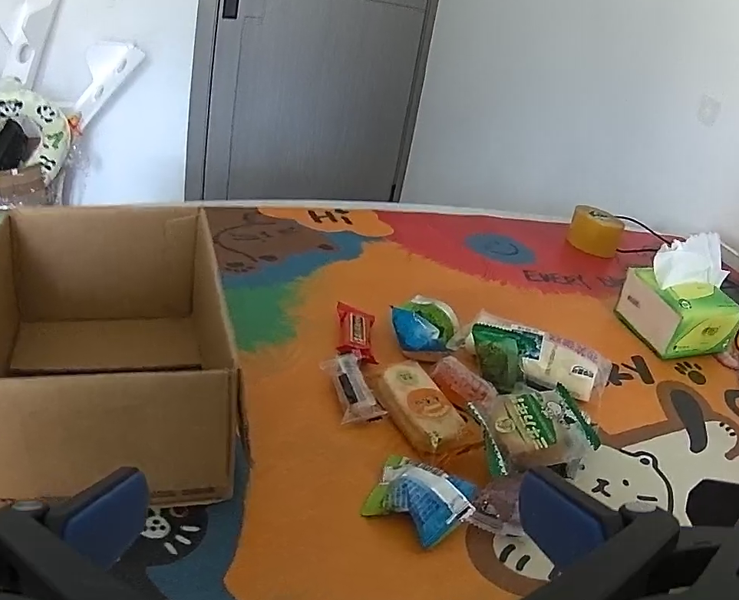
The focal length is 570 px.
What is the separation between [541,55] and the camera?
4.680ft

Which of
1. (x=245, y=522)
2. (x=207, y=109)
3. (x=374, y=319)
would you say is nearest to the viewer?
(x=245, y=522)

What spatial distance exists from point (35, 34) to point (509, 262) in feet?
5.457

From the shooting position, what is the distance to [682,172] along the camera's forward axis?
1025 millimetres

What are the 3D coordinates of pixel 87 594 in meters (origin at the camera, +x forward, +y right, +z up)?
(0.061, -0.037, -0.039)

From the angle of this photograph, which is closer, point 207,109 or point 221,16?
point 221,16

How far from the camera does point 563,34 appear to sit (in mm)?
1328

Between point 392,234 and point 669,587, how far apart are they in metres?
0.614

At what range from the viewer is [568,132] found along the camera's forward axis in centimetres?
135.9

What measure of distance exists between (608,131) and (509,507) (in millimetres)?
1154

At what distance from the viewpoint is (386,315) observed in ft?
1.684

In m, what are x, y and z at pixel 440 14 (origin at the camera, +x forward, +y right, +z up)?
(1.923, 0.271, 1.063)

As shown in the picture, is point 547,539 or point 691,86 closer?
point 547,539

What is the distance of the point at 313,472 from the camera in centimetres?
33.6

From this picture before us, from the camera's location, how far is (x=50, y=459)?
0.237 m

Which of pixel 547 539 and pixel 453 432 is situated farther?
pixel 453 432

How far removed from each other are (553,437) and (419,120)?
195.8 cm

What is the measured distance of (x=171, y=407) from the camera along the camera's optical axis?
0.246m

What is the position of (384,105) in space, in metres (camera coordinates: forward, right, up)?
(2.111, 0.064, 0.749)

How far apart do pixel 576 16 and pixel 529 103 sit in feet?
0.983

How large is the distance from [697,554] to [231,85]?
2.042m

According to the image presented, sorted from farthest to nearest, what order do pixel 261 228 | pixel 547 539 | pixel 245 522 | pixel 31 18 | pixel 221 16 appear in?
pixel 221 16 → pixel 31 18 → pixel 261 228 → pixel 245 522 → pixel 547 539

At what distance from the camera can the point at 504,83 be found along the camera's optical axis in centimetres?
159.7
